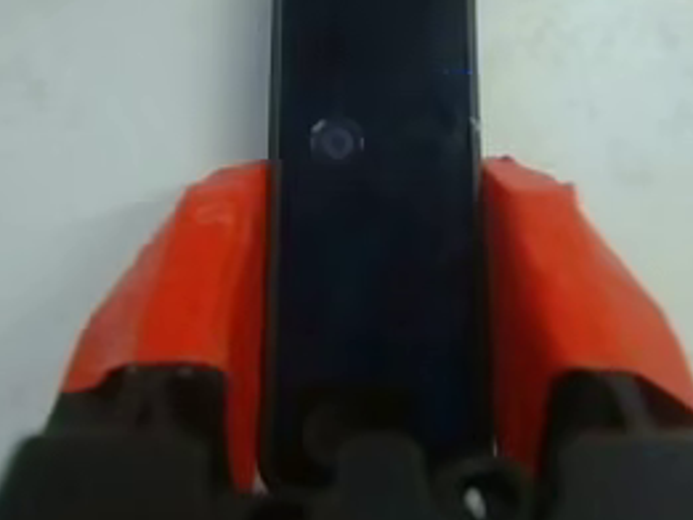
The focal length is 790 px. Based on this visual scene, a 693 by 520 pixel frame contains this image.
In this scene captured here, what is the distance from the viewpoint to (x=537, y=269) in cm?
8.8

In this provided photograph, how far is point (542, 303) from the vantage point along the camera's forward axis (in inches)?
3.29

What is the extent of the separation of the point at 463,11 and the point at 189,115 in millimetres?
43

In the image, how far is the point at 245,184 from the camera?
105mm

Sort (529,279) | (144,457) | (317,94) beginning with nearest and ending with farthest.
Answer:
(144,457) < (529,279) < (317,94)

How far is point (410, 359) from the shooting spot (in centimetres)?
10.0

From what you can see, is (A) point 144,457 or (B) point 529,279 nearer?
(A) point 144,457

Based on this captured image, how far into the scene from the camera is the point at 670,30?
13.2cm

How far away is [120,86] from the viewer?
0.120m

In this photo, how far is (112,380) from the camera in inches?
3.01

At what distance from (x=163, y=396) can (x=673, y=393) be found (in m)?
0.047

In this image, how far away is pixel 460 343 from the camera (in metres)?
0.100

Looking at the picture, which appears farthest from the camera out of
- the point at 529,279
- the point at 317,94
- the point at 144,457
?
the point at 317,94

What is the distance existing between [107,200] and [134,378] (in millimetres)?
47

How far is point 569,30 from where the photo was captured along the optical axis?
13.0 centimetres

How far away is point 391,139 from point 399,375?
3.2 cm

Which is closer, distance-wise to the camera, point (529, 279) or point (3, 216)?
point (529, 279)

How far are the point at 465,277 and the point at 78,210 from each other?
5.6 cm

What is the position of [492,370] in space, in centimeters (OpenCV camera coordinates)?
(1.8, 1.4, 9.9)

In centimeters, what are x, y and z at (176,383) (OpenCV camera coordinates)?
(-1.6, 1.2, 7.5)

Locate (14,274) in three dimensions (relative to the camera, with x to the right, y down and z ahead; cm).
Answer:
(-4.6, 0.2, 11.1)
